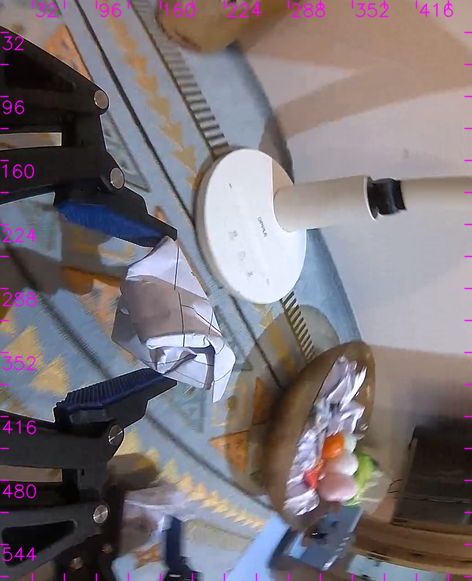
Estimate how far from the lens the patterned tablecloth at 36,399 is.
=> 133mm
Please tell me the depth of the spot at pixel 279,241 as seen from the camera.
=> 286mm
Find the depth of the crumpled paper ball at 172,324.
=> 100mm
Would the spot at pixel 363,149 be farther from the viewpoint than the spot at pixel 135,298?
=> yes
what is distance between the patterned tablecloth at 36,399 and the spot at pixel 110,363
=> 60mm
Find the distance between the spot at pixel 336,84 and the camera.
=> 221mm
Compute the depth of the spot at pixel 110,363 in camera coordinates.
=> 175mm
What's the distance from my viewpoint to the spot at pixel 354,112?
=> 232mm
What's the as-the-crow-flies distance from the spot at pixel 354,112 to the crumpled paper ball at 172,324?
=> 281mm
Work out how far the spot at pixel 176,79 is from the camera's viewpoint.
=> 203mm
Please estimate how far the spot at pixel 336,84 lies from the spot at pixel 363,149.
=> 79mm
